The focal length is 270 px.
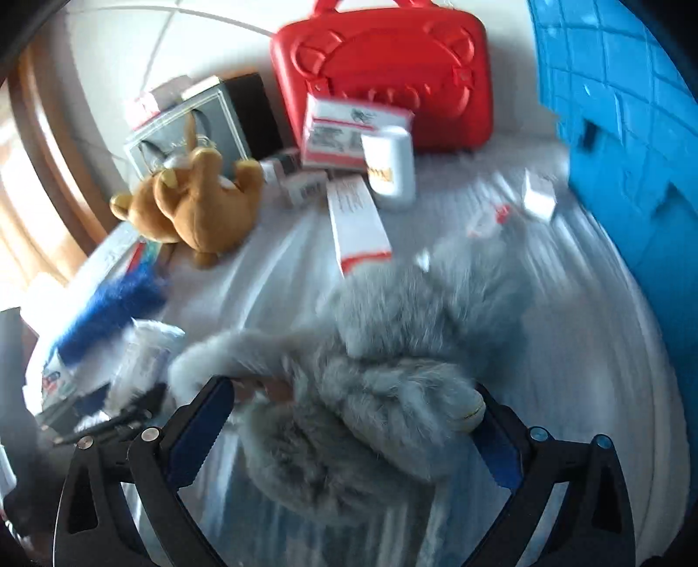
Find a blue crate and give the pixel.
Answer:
(628, 131)

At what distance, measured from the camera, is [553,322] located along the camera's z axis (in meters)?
0.140

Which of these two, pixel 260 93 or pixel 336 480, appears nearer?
pixel 336 480

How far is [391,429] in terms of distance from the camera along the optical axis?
2.92 inches

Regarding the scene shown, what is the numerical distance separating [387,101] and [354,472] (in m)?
0.354

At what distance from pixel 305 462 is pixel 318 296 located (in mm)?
132

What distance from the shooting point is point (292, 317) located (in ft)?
0.624

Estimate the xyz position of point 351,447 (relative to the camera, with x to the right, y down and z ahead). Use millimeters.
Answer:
(3, 51, 80)

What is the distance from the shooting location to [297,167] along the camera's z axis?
0.350 meters

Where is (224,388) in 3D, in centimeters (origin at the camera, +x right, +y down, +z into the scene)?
(-4.8, 3.7, 9.6)

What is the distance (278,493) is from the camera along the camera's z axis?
0.078m

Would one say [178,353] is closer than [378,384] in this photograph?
No

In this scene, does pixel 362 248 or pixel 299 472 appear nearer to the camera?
pixel 299 472

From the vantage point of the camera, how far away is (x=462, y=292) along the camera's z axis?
91 mm

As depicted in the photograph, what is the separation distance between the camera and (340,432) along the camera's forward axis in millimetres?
82

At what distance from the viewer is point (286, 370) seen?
0.315ft

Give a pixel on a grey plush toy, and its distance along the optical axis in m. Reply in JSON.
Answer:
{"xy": [380, 393], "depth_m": 0.080}

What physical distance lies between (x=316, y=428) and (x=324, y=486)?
0.91 inches

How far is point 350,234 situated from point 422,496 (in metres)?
0.183
